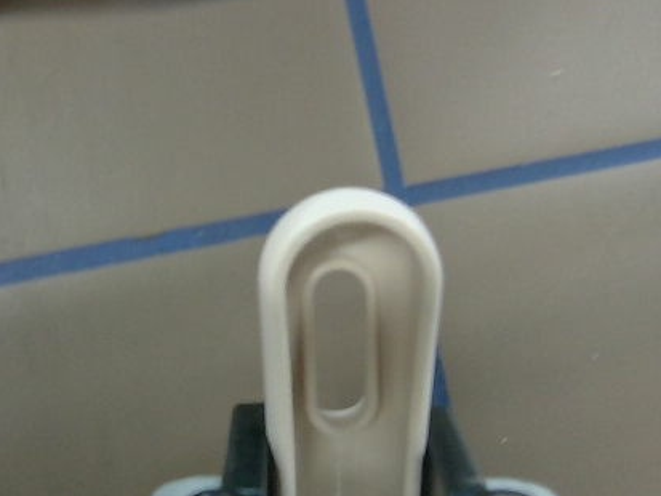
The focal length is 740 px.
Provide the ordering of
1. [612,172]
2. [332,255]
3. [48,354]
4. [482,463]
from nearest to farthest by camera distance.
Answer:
[332,255], [48,354], [482,463], [612,172]

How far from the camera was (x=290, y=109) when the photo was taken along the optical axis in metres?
0.323

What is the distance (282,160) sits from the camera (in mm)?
319

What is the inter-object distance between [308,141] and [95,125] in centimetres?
9.0

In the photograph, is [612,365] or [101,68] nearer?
[101,68]

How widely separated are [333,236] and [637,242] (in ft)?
0.894

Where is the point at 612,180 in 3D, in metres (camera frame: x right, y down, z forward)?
(0.135, -0.032, 0.366)

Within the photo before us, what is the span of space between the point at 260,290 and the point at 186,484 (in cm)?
3.6

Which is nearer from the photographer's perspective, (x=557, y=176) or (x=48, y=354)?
(x=48, y=354)

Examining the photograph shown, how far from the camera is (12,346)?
0.286 m

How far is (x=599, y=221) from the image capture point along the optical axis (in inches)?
14.18

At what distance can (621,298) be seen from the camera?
1.178 ft

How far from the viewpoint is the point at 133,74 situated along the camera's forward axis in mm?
307

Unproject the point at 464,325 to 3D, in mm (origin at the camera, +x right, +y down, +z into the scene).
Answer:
(60, 35, 335)

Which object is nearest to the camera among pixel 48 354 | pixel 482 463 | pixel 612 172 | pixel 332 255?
pixel 332 255

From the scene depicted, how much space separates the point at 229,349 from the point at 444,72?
160 millimetres

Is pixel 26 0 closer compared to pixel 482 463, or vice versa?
pixel 26 0

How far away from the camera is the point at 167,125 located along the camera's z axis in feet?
1.009

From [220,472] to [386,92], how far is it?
7.12 inches

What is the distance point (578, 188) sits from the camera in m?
0.360

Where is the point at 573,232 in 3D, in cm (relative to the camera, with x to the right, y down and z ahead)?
(11.4, -0.7, 35.5)

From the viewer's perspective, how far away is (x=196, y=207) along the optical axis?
0.307 m

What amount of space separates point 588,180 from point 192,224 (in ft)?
0.621
